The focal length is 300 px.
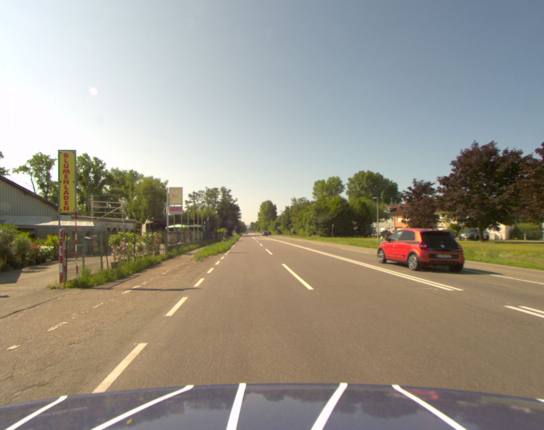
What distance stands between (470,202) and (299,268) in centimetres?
3106

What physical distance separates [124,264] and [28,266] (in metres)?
8.71

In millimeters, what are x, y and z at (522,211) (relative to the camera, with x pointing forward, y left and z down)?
(27990, -21148, -102)

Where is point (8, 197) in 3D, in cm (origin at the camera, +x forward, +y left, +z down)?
(2306, 2228, -148)

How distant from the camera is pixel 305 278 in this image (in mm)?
10264

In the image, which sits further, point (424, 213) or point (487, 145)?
point (424, 213)

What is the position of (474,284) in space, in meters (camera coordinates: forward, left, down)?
(9.20, -5.79, 2.07)

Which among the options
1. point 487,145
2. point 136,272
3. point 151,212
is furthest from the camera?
point 151,212

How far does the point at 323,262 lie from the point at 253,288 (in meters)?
6.79

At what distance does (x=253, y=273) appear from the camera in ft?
38.2

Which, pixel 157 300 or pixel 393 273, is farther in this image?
pixel 393 273

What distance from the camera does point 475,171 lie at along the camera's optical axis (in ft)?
108

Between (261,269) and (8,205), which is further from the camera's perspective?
(8,205)

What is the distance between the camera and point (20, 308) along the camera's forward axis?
6.89 m

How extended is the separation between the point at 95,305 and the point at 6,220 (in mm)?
23914

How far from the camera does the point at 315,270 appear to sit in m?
12.0

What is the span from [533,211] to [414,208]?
2011 centimetres

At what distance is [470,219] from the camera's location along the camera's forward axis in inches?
1292

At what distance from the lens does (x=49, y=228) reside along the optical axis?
21.1 meters

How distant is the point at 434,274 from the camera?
11.2m

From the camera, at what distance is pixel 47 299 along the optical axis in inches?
308

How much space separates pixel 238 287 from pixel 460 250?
6.43 metres

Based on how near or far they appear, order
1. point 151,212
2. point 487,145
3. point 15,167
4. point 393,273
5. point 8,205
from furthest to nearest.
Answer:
point 15,167 > point 151,212 > point 487,145 > point 8,205 > point 393,273
